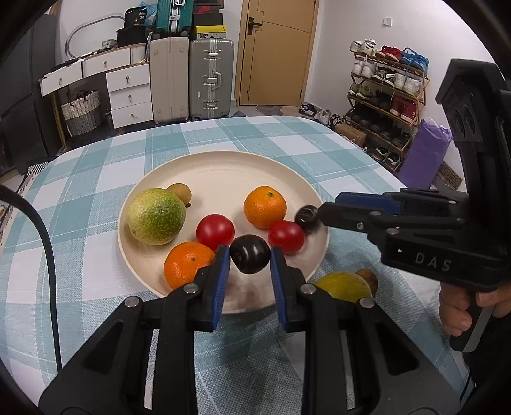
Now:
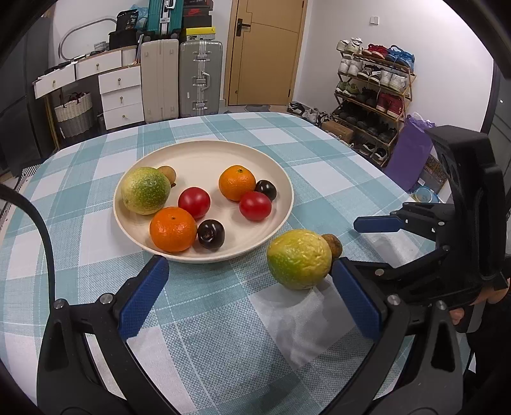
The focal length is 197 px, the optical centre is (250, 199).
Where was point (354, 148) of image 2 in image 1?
[367, 152]
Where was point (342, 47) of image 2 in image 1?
[355, 48]
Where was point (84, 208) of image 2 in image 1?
[85, 228]
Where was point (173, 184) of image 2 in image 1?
[188, 205]
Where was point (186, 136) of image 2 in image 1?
[201, 143]
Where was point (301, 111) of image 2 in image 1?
[313, 112]
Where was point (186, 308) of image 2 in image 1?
[211, 358]
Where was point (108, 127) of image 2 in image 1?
[116, 125]
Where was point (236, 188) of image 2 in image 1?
[265, 216]
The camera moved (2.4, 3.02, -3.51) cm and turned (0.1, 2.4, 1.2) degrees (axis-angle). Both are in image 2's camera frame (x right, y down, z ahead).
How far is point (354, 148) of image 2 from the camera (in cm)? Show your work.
Same point in image 1: (367, 152)
Lens distortion: too large to triangulate
Depth ≈ 173.3 cm
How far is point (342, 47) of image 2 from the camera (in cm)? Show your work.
Same point in image 1: (355, 48)
Lens distortion: too large to triangulate
Depth ≈ 138.1 cm
